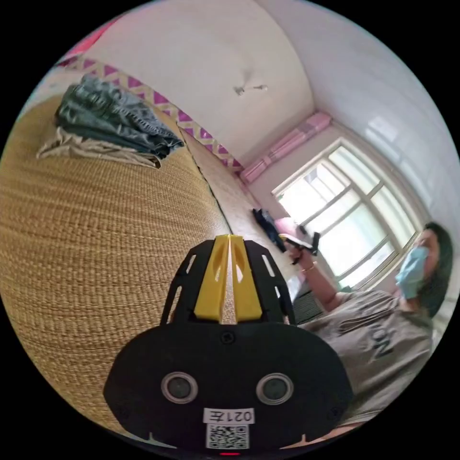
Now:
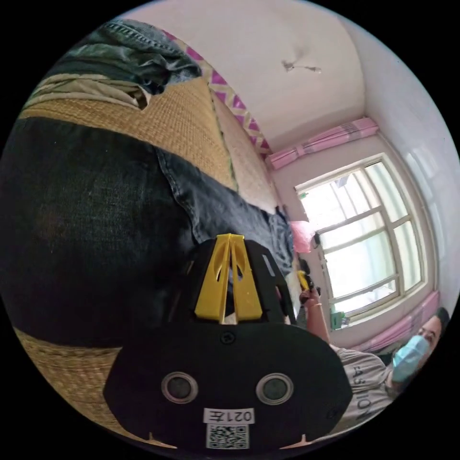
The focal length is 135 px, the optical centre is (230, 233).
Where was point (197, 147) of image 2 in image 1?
[188, 183]
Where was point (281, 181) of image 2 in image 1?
[257, 191]
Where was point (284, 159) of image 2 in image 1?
[256, 172]
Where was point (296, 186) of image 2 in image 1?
[272, 191]
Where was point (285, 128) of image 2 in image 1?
[250, 144]
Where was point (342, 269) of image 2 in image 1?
[334, 249]
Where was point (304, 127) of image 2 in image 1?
[265, 138]
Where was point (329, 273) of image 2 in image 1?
[324, 256]
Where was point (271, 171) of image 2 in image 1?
[247, 184]
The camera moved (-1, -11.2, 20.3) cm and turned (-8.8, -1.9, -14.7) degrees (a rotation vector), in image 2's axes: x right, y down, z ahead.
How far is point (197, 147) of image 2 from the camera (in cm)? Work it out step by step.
Same point in image 1: (188, 183)
Lens distortion: too large to triangulate
Depth by eye: about 25.3 cm
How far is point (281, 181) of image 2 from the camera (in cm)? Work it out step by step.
Same point in image 1: (257, 191)
Lens distortion: too large to triangulate
Depth by eye: about 187.6 cm
